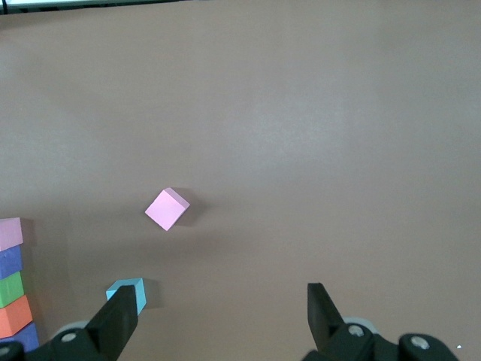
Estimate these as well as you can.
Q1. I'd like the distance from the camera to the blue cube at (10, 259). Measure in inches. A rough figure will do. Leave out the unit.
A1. 24

